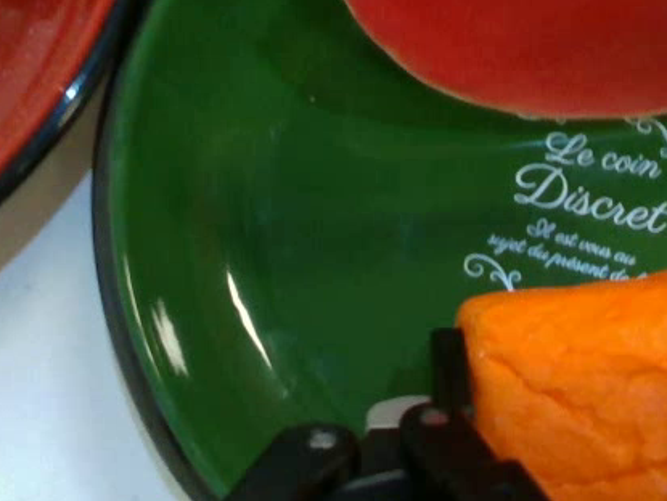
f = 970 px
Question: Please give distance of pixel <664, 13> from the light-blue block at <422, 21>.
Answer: Light-blue block not visible.

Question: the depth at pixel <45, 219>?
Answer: 25.1cm.

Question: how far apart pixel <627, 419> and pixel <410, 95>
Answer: 11.8cm.

